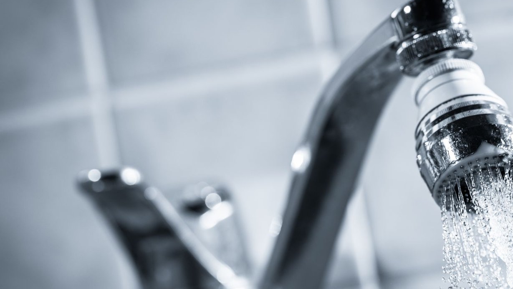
For a 1.9 in opening, is the aerator nozzle narrow enough? Answer in JSON. Answer: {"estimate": true}
